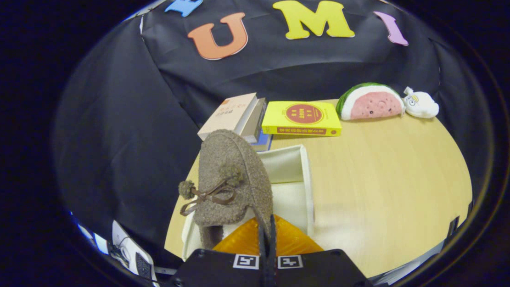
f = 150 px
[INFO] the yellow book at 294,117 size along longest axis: 10.1 in
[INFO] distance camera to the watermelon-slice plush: 16.4 in
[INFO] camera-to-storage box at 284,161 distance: 10.9 in
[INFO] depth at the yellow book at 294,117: 18.9 in
